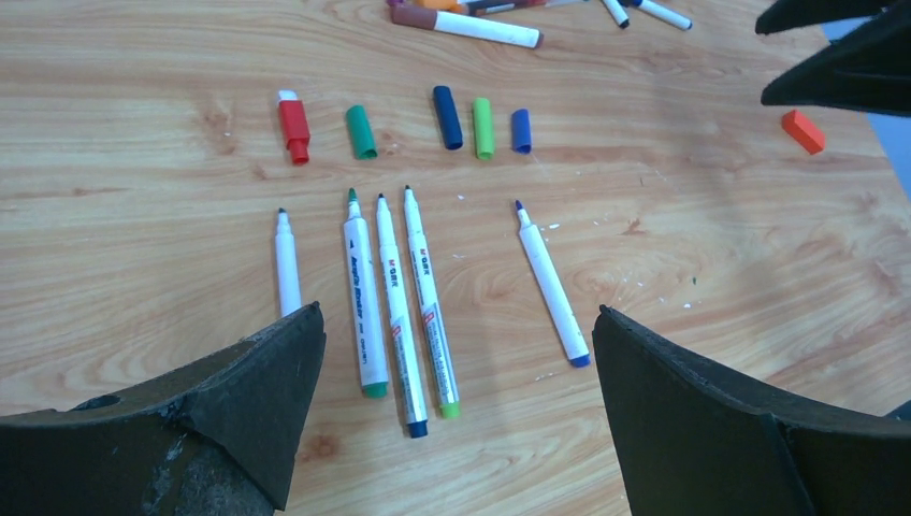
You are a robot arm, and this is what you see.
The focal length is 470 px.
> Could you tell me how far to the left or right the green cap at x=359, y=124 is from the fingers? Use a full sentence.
With respect to the gripper tips, the lateral displacement of the green cap at x=359, y=124 is 0.06 m to the left.
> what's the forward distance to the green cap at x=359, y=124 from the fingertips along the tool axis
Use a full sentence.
The approach depth from the fingertips to the green cap at x=359, y=124 is about 0.15 m.
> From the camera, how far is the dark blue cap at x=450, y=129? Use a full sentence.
Looking through the camera, the dark blue cap at x=450, y=129 is about 0.30 m away.
